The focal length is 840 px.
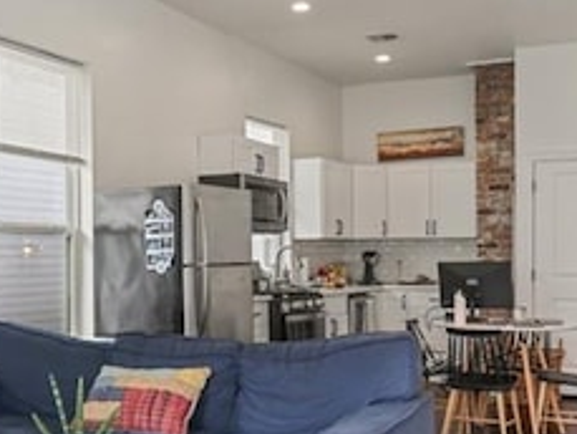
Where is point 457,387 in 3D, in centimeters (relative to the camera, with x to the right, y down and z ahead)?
(107, 110, 539)

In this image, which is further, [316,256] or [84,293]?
[316,256]

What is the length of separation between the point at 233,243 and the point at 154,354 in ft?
5.37

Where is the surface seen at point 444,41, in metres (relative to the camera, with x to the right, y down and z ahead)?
(1.33, -1.49, 7.42)

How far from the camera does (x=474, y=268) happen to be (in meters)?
6.64

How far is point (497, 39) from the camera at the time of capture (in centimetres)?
732

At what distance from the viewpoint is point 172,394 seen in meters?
3.68

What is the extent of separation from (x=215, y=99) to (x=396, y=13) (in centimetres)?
156

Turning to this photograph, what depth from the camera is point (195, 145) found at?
652 cm

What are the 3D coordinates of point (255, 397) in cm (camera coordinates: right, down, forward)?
(-15, 83, 378)

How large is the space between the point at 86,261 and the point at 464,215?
4320 millimetres

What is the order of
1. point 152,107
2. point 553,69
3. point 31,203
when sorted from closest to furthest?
point 31,203 < point 152,107 < point 553,69

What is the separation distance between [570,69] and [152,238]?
4249 millimetres

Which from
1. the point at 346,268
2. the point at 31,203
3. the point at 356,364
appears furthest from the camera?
the point at 346,268

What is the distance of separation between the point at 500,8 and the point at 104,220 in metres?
3.34

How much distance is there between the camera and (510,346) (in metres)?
5.73

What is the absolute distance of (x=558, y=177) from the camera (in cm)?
754

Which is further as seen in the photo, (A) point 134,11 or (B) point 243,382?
(A) point 134,11

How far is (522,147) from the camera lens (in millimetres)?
7653

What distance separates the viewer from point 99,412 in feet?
12.1

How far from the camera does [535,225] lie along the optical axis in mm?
7583

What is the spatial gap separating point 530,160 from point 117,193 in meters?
3.99

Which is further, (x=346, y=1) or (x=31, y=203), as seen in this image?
(x=346, y=1)
